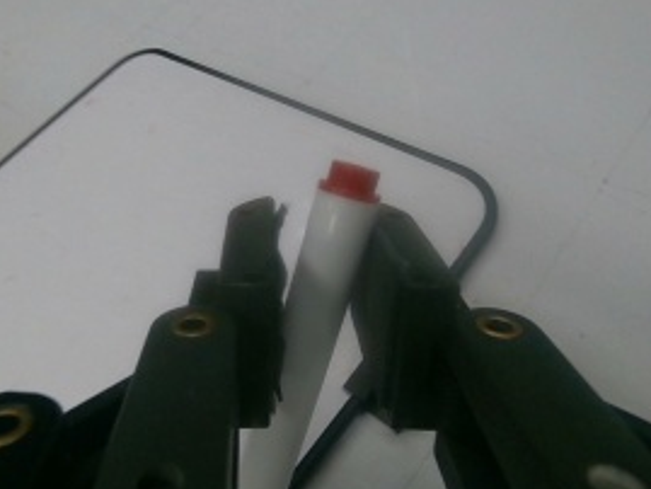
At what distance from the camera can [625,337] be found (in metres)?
0.143

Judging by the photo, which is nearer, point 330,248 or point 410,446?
point 330,248

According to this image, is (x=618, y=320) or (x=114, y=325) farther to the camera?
(x=114, y=325)

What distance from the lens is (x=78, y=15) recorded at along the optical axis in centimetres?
30.6

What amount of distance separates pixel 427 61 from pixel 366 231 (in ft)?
0.487

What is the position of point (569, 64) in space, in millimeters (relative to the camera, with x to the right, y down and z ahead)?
(88, -66, 199)

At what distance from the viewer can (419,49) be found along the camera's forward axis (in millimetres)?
220

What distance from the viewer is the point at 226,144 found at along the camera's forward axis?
0.209m

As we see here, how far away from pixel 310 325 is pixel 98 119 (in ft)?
0.626

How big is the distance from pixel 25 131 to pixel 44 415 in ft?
0.793

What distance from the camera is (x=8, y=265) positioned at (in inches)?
7.76

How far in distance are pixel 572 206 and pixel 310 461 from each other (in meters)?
0.107

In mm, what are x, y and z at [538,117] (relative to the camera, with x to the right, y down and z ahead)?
(73, -44, 188)

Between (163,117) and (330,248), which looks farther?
(163,117)

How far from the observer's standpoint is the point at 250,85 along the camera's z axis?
225 mm

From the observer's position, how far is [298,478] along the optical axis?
137mm

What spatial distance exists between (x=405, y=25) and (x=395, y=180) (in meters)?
0.091

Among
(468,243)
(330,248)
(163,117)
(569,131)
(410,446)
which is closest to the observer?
(330,248)

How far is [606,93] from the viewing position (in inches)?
7.40

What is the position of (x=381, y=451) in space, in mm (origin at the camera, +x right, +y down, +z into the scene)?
(14, 53, 138)

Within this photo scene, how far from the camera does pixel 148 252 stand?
0.609 feet

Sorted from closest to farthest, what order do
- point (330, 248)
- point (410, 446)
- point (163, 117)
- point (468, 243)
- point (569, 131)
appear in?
point (330, 248) < point (410, 446) < point (468, 243) < point (569, 131) < point (163, 117)

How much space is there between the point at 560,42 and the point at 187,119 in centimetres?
15.1
